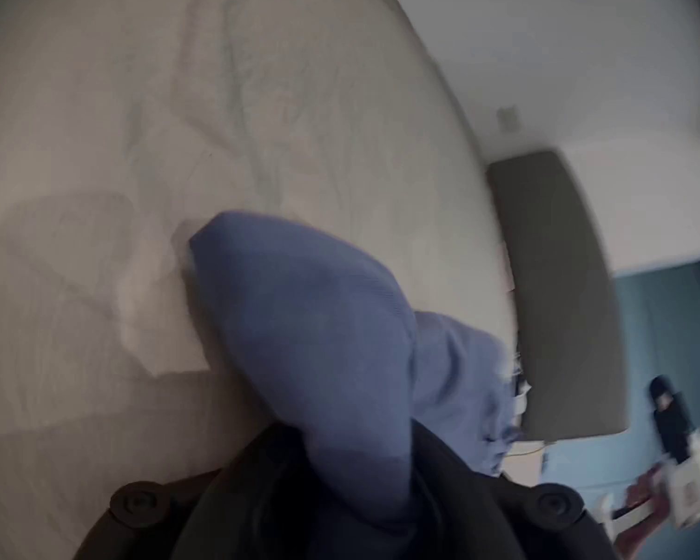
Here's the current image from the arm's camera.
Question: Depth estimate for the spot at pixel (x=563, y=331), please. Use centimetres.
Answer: Approx. 81.5 centimetres

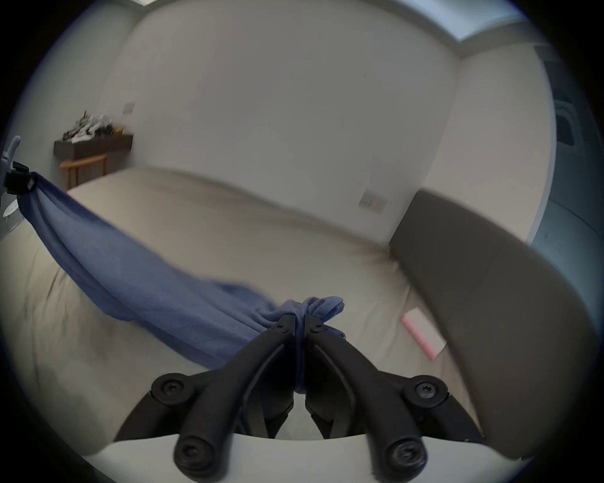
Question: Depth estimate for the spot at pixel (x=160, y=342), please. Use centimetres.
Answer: Approx. 23.5 centimetres

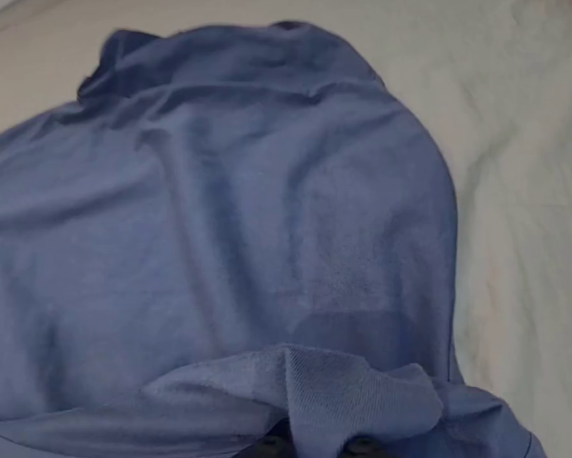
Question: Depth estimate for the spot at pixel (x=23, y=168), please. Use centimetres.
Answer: Approx. 25.6 centimetres

